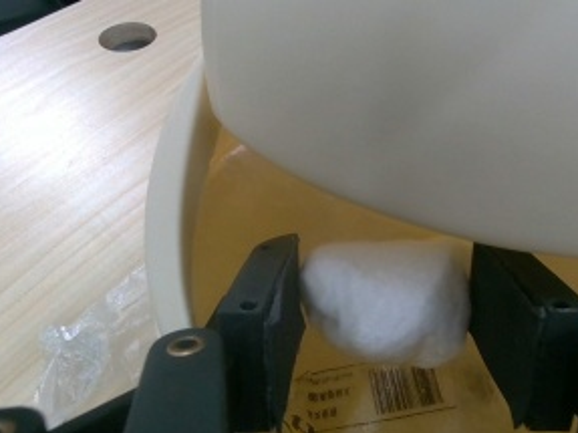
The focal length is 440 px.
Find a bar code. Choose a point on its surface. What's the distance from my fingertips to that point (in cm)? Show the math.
Where the fingertips would meet: pixel (384, 266), depth ≈ 11.2 cm
Bar code: pixel (405, 387), depth ≈ 22.4 cm
Ahead = object depth - fingertip depth = 22.4 - 11.2 = 11.2 cm
Right of the fingertips ≈ 2.2 cm
Down from the fingertips ≈ 6.9 cm
Total distance = sqrt(ahead^2 + right^2 + down^2) = sqrt(11.2^2 + 2.2^2 + 6.9^2) = 13.3 cm
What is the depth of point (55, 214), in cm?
27.6
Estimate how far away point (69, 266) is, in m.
0.254
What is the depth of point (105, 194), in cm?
28.8
